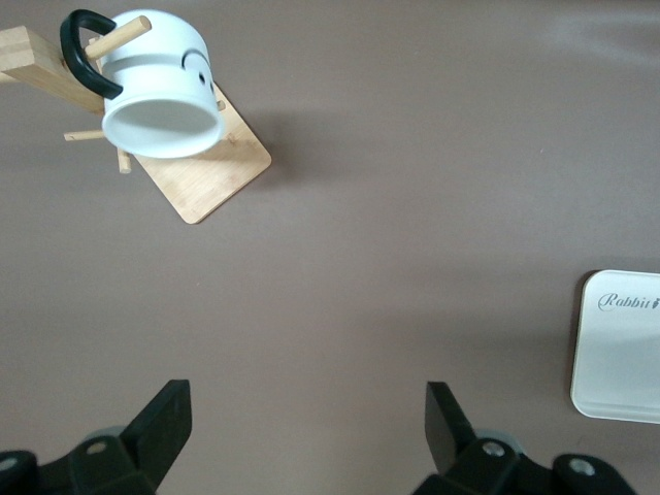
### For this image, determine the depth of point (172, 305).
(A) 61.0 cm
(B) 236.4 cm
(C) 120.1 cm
A

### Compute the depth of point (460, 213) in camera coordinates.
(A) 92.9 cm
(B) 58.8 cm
B

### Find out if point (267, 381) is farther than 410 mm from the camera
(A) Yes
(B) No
A

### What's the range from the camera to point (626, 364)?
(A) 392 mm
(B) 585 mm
B

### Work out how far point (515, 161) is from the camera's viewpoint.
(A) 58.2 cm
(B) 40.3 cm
A

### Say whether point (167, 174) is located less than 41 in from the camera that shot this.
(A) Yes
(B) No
A

